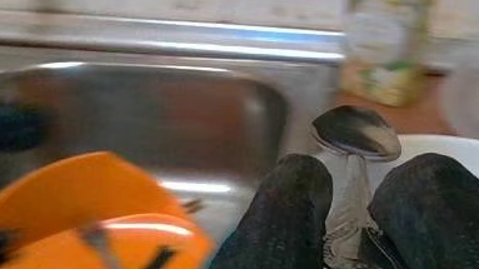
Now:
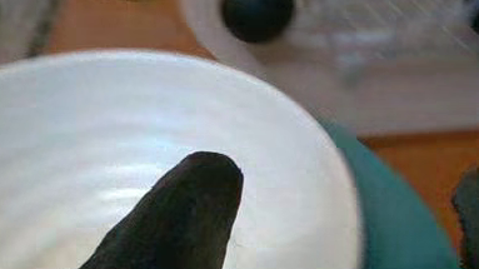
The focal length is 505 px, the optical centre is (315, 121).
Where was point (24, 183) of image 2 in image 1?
hidden
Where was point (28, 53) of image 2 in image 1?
[319, 138]
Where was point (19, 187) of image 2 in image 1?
hidden
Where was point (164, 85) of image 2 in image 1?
out of view
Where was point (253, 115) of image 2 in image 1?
out of view
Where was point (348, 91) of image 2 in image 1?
out of view
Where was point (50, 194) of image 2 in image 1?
hidden
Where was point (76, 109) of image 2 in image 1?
hidden
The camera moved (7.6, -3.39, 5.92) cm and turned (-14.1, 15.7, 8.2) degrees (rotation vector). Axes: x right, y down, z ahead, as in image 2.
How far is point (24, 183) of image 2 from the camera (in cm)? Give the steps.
In image 1: hidden, so can't triangulate
Estimated depth ≈ 19.5 cm
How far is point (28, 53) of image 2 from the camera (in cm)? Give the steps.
In image 1: (319, 138)
Lens distortion: small
Without the rotation = (319, 138) rotated by (14.1, -15.7, -8.2) degrees = (169, 20)
Disparity in x = 169 - 28 = 141 px
Pixels from centre = 169 - 315 = -146 px
Depth = (focal length · move right - pixels from centre · move ahead) / disparity = (505 · 7.6 - (-146) · 5.92) / 141 = (3838 - (-864.32)) / 141 = 4702.32 / 141 = 33.3 cm
